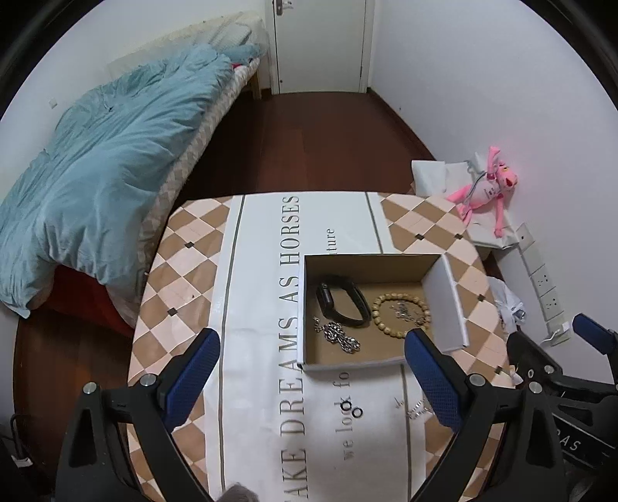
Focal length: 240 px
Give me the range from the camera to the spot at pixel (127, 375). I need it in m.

approx. 0.595 m

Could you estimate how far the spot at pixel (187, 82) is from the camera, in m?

approx. 0.607 m

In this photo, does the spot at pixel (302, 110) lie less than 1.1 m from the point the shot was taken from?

no

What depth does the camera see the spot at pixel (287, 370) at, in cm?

approx. 26.2 cm

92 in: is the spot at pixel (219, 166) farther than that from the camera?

no

